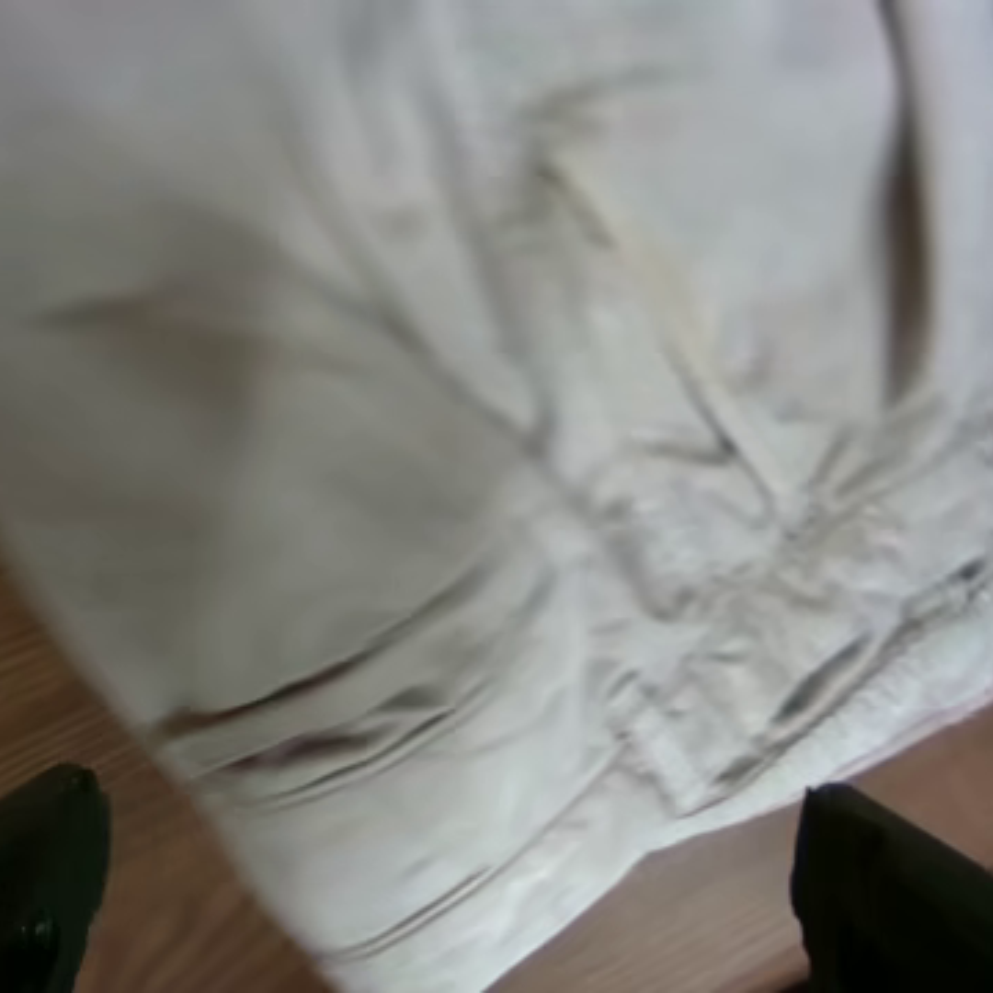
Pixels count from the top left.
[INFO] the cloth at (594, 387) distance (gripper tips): 171 mm
